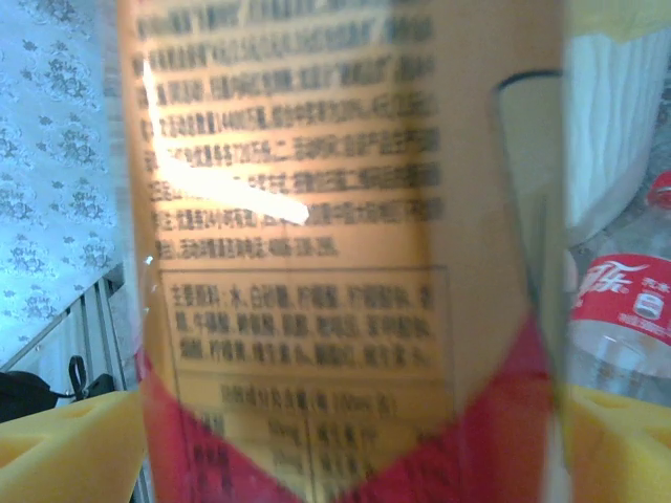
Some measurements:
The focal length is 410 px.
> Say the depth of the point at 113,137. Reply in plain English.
Looks like 57.0 centimeters.
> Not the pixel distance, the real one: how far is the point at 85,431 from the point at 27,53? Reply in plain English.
approx 58.3 centimeters
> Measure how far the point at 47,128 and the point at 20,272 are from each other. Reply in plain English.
It comes to 22.1 centimeters.
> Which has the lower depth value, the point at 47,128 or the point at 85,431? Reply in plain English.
The point at 85,431 is closer to the camera.
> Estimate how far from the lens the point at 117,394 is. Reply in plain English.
Roughly 8.7 centimeters from the viewpoint.
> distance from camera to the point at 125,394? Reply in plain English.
Around 8.9 centimeters.
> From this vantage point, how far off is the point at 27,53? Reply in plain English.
48.1 centimeters, roughly.
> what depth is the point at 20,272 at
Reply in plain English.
It's roughly 59.2 centimeters from the lens.
